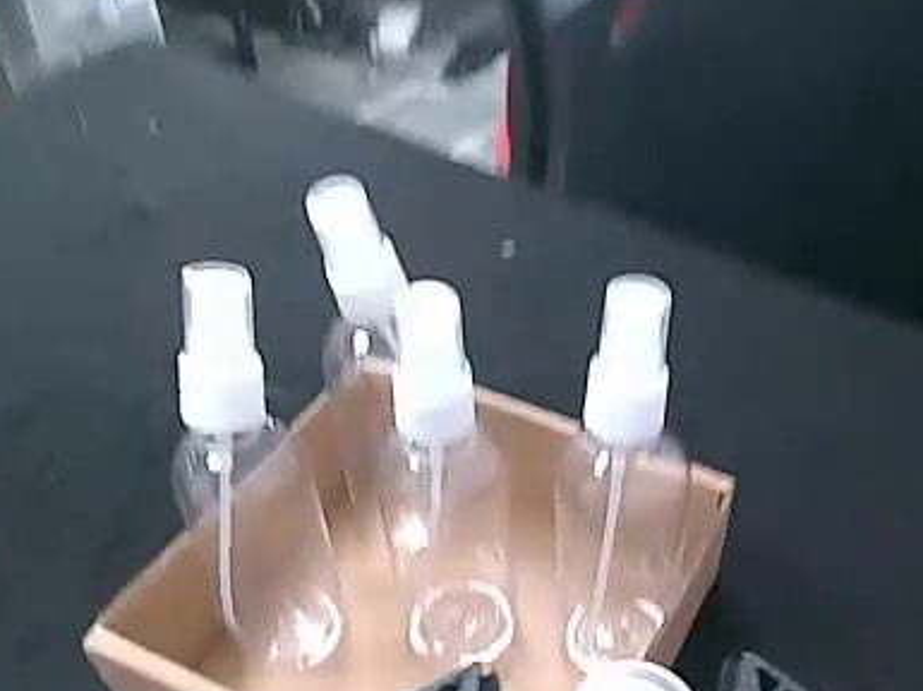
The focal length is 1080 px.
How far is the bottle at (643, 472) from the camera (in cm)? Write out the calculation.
Actual span ~ 4.0 cm
Edges: (559, 472), (689, 472)
Span in pixels = 689 - 559 = 130 px
Depth = focal length * actual span / span in pixels = 1080 * 4.0 / 130 = 33.2 cm
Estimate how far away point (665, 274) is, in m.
0.516
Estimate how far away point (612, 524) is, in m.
0.318
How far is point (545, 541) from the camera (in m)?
0.404
